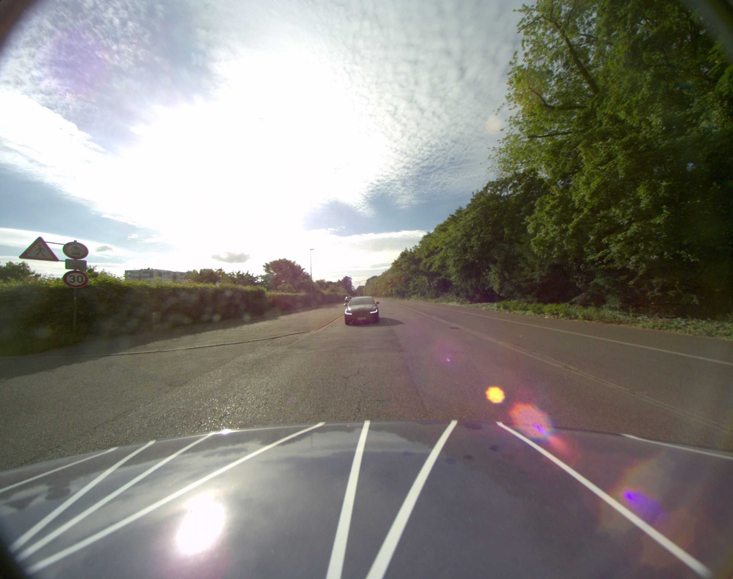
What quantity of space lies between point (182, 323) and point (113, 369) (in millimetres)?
7735

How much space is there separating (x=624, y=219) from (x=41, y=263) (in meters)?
18.2

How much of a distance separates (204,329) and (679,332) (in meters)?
18.6

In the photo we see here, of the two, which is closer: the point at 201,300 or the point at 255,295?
the point at 201,300

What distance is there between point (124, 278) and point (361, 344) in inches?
427

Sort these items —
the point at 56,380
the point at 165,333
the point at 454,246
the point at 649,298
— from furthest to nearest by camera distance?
the point at 454,246, the point at 165,333, the point at 649,298, the point at 56,380

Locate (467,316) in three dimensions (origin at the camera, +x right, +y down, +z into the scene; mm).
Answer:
(7342, 1744, 18908)

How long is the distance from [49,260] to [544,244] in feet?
58.3

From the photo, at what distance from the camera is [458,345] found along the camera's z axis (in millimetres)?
8951

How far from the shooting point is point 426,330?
1274 cm

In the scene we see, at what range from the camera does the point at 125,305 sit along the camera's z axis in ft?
33.3

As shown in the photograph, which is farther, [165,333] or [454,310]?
[454,310]

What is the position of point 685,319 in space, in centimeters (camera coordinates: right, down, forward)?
(1119, 94, 908)

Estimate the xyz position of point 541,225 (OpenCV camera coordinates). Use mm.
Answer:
(8037, -3086, 11953)

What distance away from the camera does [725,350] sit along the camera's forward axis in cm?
613

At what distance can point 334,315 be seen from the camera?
75.9 ft

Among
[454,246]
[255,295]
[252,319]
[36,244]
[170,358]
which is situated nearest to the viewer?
[170,358]

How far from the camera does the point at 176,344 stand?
29.6ft

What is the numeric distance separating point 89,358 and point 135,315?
3.61 metres

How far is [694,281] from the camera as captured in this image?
7.88 metres

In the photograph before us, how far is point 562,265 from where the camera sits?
12.9 metres

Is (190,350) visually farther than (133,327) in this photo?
No

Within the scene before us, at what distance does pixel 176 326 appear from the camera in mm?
12677
